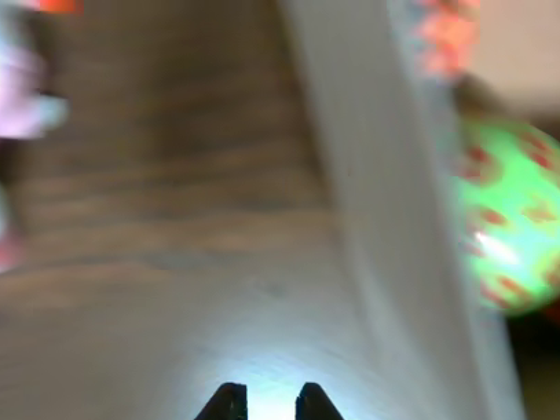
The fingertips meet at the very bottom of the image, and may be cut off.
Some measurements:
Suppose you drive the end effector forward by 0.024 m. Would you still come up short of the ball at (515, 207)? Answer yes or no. yes
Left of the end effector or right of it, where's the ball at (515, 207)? right
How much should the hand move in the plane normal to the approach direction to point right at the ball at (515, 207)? 0.069 m to the right, then 0.030 m up
